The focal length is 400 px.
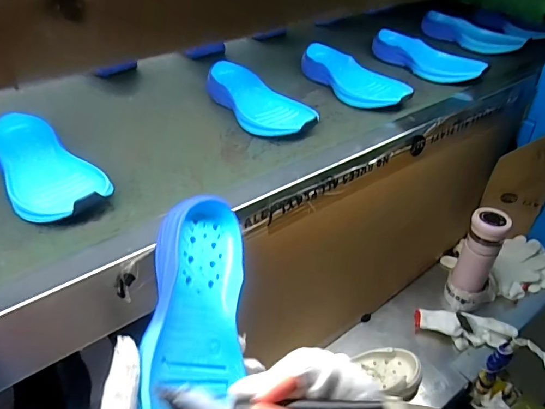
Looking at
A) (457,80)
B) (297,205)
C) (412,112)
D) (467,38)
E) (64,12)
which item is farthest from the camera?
(467,38)

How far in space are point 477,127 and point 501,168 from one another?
0.552ft

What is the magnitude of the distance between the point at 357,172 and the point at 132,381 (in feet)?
1.252

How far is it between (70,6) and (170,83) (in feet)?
2.032

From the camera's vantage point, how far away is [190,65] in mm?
844

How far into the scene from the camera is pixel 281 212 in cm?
50.7

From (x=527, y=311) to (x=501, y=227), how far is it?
255 mm

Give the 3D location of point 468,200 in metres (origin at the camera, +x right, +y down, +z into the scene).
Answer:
(0.439, -0.009, 0.864)

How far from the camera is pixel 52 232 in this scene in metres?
0.457

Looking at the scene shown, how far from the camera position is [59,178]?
0.499 meters

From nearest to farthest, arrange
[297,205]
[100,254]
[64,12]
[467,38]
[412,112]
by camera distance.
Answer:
[64,12], [100,254], [297,205], [412,112], [467,38]

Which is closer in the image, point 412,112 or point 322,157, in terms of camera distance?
point 322,157

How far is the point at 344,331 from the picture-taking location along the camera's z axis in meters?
0.790

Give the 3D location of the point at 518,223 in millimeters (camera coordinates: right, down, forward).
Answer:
(574, 45, 892)

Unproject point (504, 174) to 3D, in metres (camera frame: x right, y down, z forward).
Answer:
(0.489, -0.064, 0.804)

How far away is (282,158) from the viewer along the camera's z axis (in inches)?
21.78

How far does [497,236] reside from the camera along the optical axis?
0.700 metres

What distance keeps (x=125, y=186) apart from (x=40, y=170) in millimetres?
105

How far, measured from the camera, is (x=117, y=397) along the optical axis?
0.991 ft

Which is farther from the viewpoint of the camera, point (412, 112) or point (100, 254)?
point (412, 112)

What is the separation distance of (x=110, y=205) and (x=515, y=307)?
2.750ft

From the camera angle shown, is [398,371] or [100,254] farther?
[398,371]

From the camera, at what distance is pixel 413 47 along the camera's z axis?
0.786 meters
